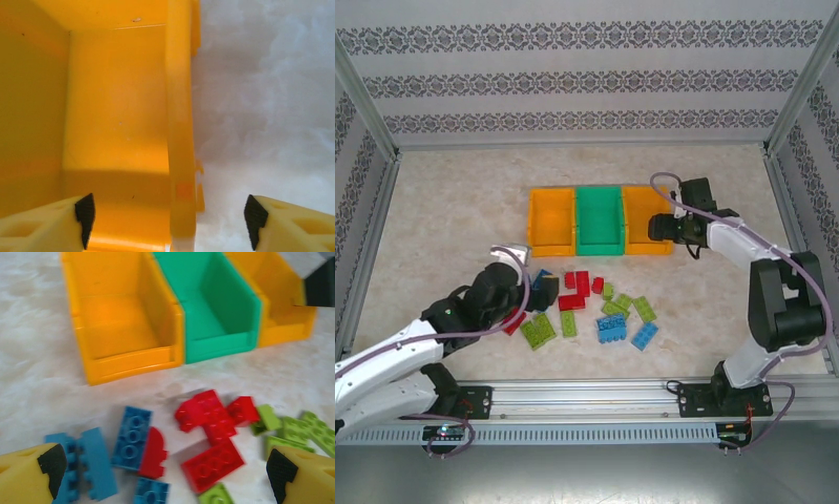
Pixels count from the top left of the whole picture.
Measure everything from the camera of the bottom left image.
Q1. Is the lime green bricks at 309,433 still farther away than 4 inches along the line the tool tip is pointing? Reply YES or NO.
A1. YES

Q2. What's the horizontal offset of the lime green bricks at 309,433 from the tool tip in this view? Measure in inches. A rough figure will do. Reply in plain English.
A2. Laterally, the lime green bricks at 309,433 lies away from the gripper tips by 8 inches right.

